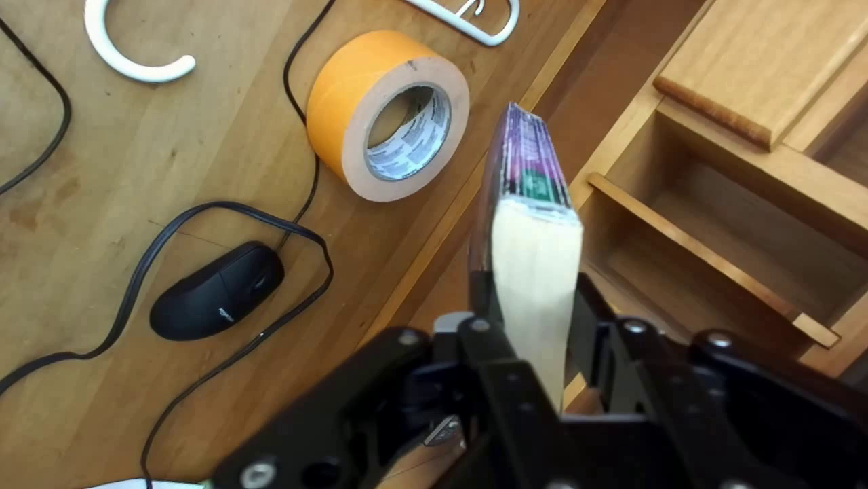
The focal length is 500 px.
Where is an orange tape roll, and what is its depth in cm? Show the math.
Pixel: (360, 95)
Edge pixels: (339, 178), (432, 50)
Size in pixels = √((432 - 339)² + (178 - 50)²) = 158 px
Physical size ≈ 11.0 cm
Depth = focal length · physical size / size in pixels = 500 · 11.0 / 158 = 34.8 cm
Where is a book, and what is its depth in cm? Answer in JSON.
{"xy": [536, 251], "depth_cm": 16.5}
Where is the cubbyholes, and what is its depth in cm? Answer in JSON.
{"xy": [706, 254], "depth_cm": 33.1}
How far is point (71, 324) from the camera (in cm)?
34.4
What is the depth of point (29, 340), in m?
0.332
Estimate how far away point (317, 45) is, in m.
0.332
